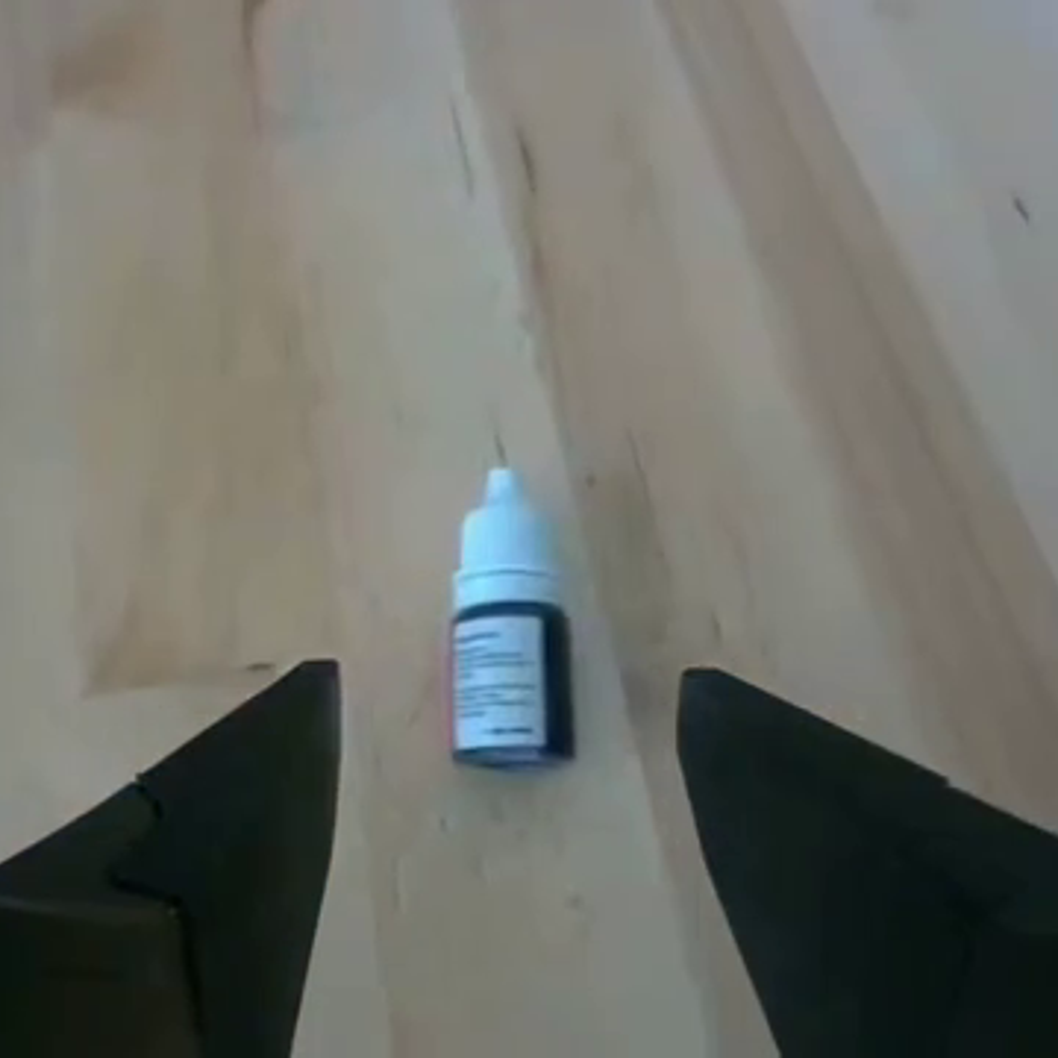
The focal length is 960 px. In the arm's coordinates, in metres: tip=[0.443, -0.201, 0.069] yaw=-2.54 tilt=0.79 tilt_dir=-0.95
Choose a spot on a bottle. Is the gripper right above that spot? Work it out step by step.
Bottle: at (512, 674)
Spot straight below the gripper: (501, 765)
Gap right in the image ≈ 0.001 m
Gap up in the image ≈ 0.012 m
Image right, in the arm's axes = (cos(yaw), sin(yaw)) = (cos(-2.54), sin(-2.54)) = (-0.824, -0.566)
Image up, in the arm's axes = (-sin(yaw), cos(yaw)) = (0.566, -0.824)
Move = gap right × image right + gap up × image up = 0.001 × (-0.824, -0.566) + 0.012 × (0.566, -0.824) = (0.006, -0.010) m
Target = tip + move = (0.443, -0.201) + (0.006, -0.010) = (0.449, -0.211) m
Length of the move = √(0.006² + (-0.010)²) = 0.012 m
Lined up (within 0.02 m)? 0.012 < 0.02, so yes
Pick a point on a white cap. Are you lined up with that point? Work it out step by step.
White cap: at (506, 574)
Spot straight below the gripper: (501, 765)
Gap right in the image ≈ 0.002 m
Gap up in the image ≈ 0.029 m
Image right, in the arm's axes = (cos(yaw), sin(yaw)) = (cos(-2.54), sin(-2.54)) = (-0.824, -0.566)
Image up, in the arm's axes = (-sin(yaw), cos(yaw)) = (0.566, -0.824)
Move = gap right × image right + gap up × image up = 0.002 × (-0.824, -0.566) + 0.029 × (0.566, -0.824) = (0.015, -0.025) m
Target = tip + move = (0.443, -0.201) + (0.015, -0.025) = (0.458, -0.226) m
Length of the move = √(0.015² + (-0.025)²) = 0.029 m
Lined up (within 0.02 m)? 0.029 ≥ 0.02, so no
